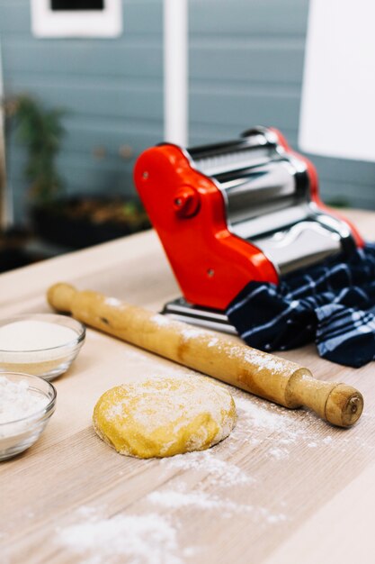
What size is the green plant along its longest edge? ~0.28 m
What size is the yellow dough along its longest edge? ~0.13 m
camera to the wooden rolling pin distance pls ~0.98 m
Give your best guess for how wide the wooden rolling pin is. ~0.04 m
